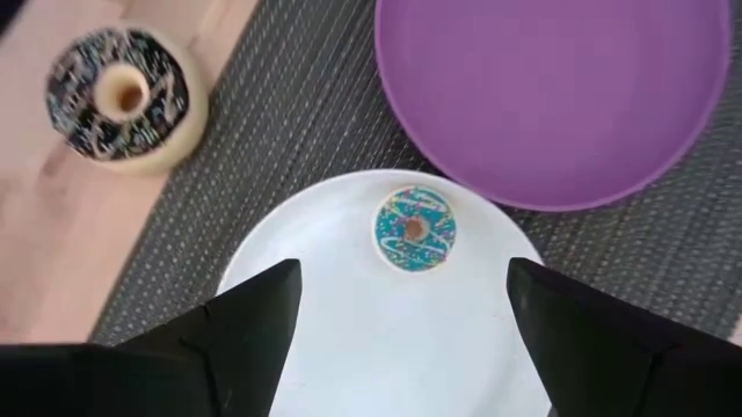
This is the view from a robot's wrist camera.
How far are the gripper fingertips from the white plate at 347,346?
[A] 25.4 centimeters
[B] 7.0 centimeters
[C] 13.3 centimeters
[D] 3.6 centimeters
C
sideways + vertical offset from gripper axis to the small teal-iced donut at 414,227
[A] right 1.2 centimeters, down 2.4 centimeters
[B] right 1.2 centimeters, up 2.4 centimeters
A
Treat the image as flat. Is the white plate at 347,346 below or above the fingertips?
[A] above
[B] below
B
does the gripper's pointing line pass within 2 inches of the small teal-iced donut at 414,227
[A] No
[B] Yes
B
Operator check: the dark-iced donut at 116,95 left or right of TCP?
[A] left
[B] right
A
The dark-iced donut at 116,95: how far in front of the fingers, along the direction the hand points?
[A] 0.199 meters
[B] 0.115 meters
B
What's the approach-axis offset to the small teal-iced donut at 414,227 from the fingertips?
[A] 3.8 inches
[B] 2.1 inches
A
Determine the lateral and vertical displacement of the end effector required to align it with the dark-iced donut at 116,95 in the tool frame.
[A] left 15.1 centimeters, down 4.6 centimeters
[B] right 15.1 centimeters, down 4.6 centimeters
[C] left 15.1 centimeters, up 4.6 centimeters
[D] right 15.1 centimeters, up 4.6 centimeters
C
